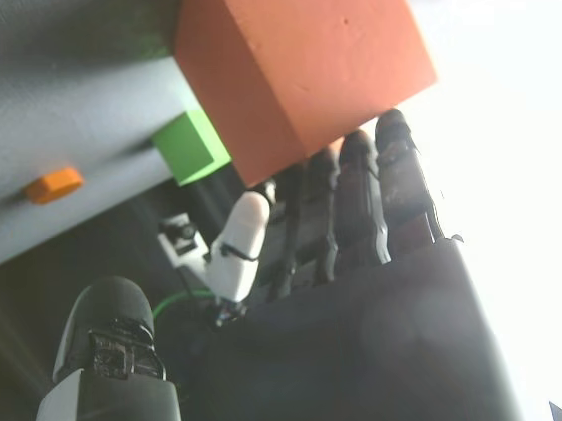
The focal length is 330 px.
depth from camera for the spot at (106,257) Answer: approx. 75.1 cm
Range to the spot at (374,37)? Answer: approx. 17.6 cm
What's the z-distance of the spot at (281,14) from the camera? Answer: approx. 15.8 cm
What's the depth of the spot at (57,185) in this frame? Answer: approx. 32.9 cm
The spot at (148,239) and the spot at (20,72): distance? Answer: approx. 64.9 cm
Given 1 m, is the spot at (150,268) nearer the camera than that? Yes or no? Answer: yes
